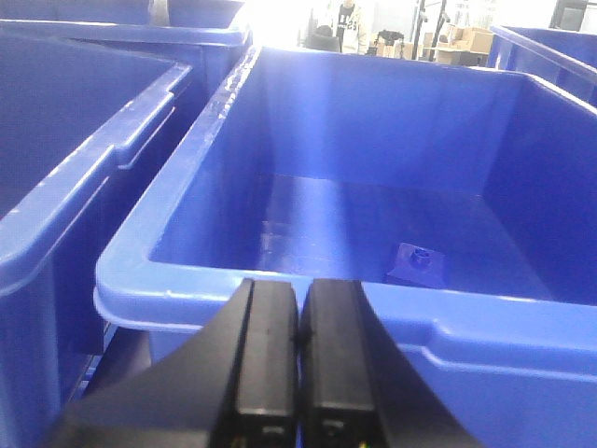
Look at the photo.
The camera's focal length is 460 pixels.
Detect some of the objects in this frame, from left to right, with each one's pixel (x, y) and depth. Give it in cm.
- blue plastic bin: [84, 129], 47.7 cm
- blue plastic bin: [463, 201], 60.4 cm
- blue plastic bin: [567, 60], 69.8 cm

